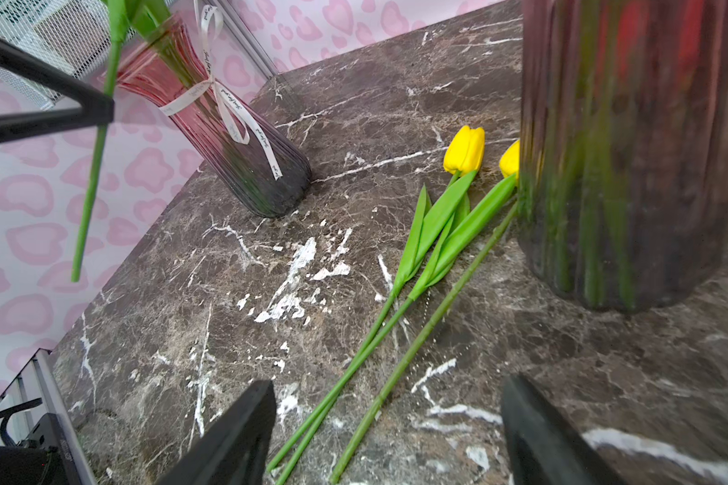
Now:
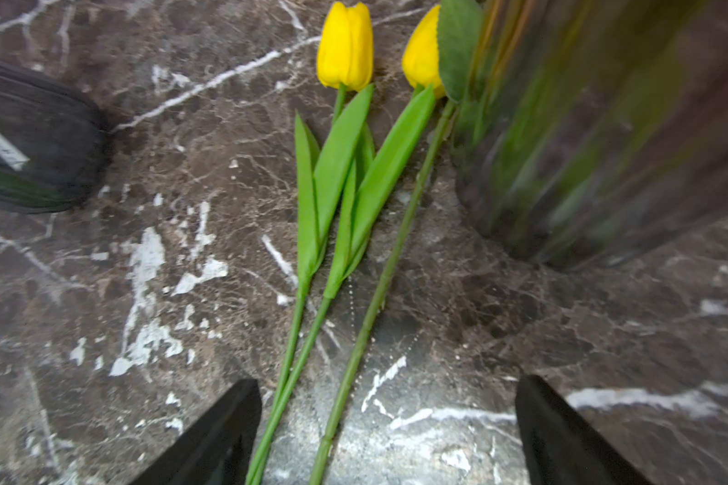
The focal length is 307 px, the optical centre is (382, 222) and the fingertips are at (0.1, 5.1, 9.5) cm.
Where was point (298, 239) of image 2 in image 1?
[401, 260]
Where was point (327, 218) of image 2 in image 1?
[424, 248]
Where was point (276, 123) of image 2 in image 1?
[409, 190]
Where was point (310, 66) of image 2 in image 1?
[440, 162]
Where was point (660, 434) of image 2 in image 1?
out of view
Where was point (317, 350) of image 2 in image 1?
[391, 337]
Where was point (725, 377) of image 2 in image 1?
out of view
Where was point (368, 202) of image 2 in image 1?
[454, 242]
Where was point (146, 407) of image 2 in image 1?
[267, 348]
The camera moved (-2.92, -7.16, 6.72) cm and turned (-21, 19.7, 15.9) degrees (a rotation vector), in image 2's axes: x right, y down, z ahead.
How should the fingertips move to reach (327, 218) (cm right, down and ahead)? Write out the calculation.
In image 1: (424, 248)
Lens distortion: small
With the camera's turn undone = (424, 248) rotated by (21, -19.7, -15.9) degrees = (306, 135)
Disparity in y = 135 − 218 = -83 px
Pixels from centre = 135 − 222 = -87 px
Depth = (focal length × move down − pixels from centre × move ahead) ÷ disparity = (307 × (-7.16) − (-87) × 6.72) ÷ (-83) = (-2198.12 − (-584.64)) ÷ (-83) = -1613.48 ÷ (-83) = 19.4 cm
Right of the camera = (x − centre x) × depth ÷ focal length = (327 − 382) × 19.4 ÷ 307 = -3.5 cm
Down from the camera = (y − centre y) × depth ÷ focal length = (218 − 222) × 19.4 ÷ 307 = -0.3 cm
Offset = (right, down, depth) − fingertips = (-3.5, -0.3, 19.4) − (0.1, 5.1, 9.5) = (-3.6, -5.4, 9.9) cm
Is that point where the fingertips would close? no
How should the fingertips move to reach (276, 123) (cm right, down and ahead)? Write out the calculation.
In image 1: (409, 190)
Lens distortion: small
With the camera's turn undone = (409, 190) rotated by (21, -19.7, -15.9) degrees = (269, 71)
Disparity in y = 71 − 123 = -52 px
Pixels from centre = 71 − 222 = -151 px
Depth = (focal length × move down − pixels from centre × move ahead) ÷ disparity = (307 × (-7.16) − (-151) × 6.72) ÷ (-52) = (-2198.12 − (-1014.72)) ÷ (-52) = -1183.4 ÷ (-52) = 22.8 cm
Right of the camera ≈ -7.9 cm
Down from the camera ≈ -6.9 cm
Offset = (right, down, depth) − fingertips = (-7.9, -6.9, 22.8) − (0.1, 5.1, 9.5) = (-8.0, -12.0, 13.3) cm
Is that point where the fingertips would close? no
